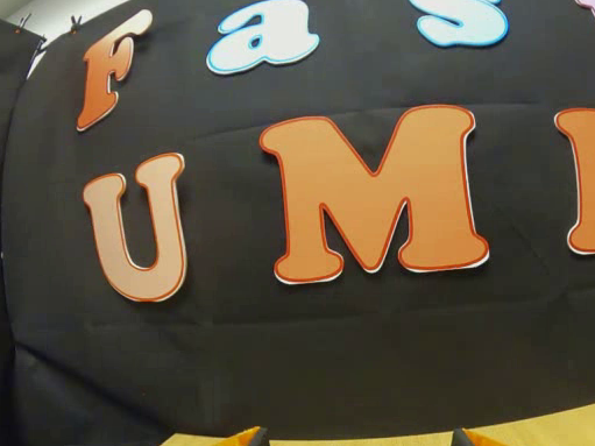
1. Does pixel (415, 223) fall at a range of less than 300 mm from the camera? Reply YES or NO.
NO
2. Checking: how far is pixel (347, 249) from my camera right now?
635 mm
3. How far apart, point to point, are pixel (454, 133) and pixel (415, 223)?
202 mm
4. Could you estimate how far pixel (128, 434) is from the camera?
744 mm
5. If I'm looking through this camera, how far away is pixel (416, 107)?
624 mm
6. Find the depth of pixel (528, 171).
582 mm
